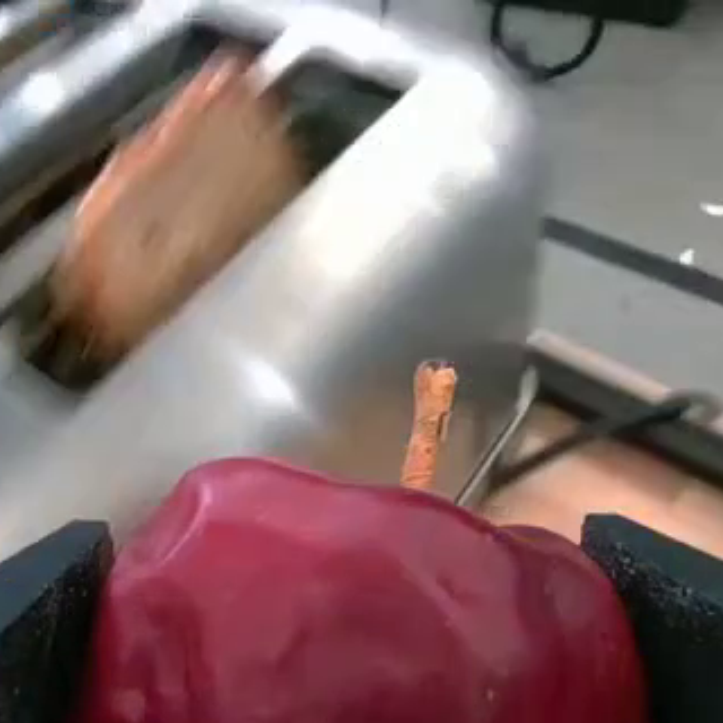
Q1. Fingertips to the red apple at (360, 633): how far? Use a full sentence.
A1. The red apple at (360, 633) lies roughly 3.4 centimeters from the fingertips.

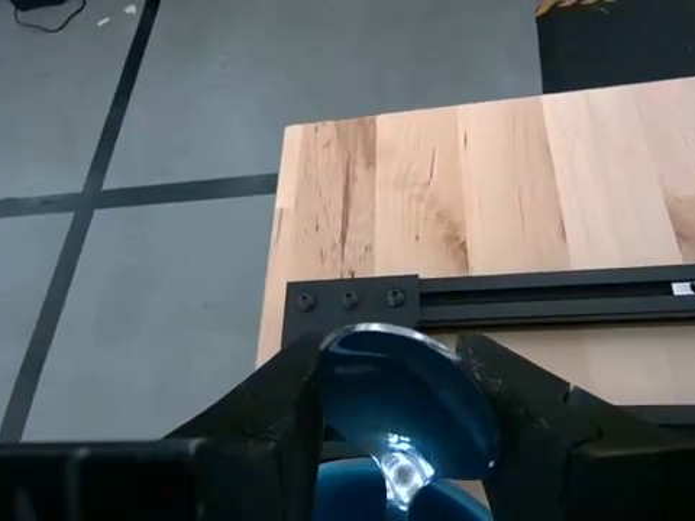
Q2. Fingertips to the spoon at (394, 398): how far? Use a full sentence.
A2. The spoon at (394, 398) lies roughly 1.9 centimeters from the fingertips.

